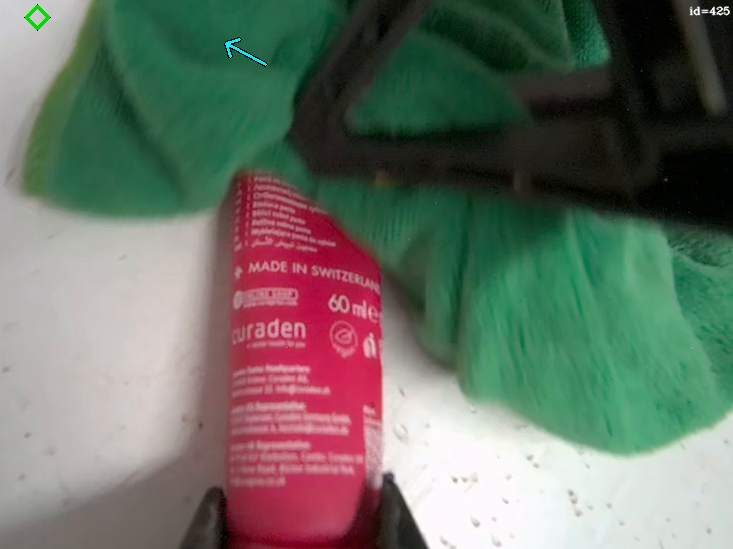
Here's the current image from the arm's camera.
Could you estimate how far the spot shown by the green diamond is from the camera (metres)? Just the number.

0.106

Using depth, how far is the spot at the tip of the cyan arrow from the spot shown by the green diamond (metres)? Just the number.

0.066

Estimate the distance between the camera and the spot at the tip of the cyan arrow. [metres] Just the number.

0.083

